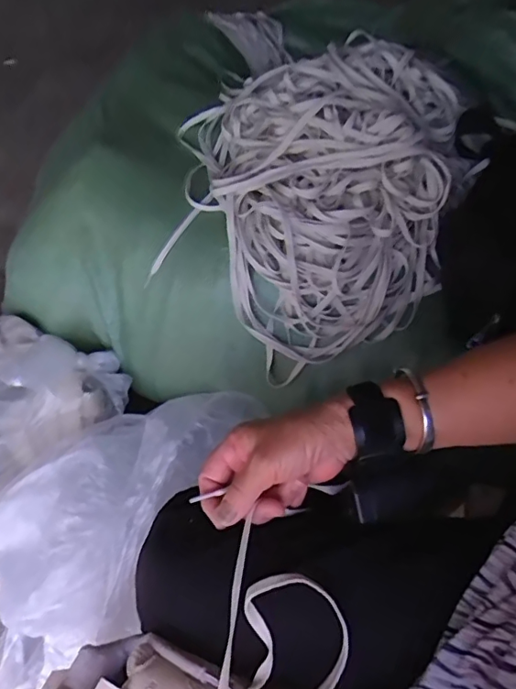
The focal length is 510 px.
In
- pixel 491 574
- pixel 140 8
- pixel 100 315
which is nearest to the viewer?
pixel 491 574

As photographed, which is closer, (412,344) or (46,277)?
(412,344)

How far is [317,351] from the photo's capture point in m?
0.583

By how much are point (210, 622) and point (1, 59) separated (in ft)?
5.435

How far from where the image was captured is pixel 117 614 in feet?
1.392

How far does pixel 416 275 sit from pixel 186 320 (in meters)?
0.270

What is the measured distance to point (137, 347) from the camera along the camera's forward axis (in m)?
0.658

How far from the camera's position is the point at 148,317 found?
63.2 cm

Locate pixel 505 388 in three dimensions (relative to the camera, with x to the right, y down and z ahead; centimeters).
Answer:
(17.0, 3.1, 35.1)

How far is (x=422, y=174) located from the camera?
570 millimetres

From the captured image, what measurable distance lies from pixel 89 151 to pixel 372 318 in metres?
0.428

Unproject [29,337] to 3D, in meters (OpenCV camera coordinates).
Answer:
(-0.316, -0.009, 0.710)

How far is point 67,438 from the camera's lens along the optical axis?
0.621 m

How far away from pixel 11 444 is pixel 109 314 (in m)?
0.203

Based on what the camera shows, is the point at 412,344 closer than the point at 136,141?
Yes

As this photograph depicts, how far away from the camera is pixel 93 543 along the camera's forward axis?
446mm

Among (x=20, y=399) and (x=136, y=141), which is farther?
(x=136, y=141)

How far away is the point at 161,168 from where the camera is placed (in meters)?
0.673

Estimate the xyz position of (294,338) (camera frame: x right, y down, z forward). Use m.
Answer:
(0.042, -0.007, 0.589)

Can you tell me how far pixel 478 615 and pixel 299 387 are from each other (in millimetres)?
314

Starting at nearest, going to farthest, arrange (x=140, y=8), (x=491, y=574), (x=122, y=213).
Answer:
(x=491, y=574), (x=122, y=213), (x=140, y=8)

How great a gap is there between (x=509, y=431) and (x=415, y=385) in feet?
0.253

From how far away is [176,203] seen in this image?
2.074ft
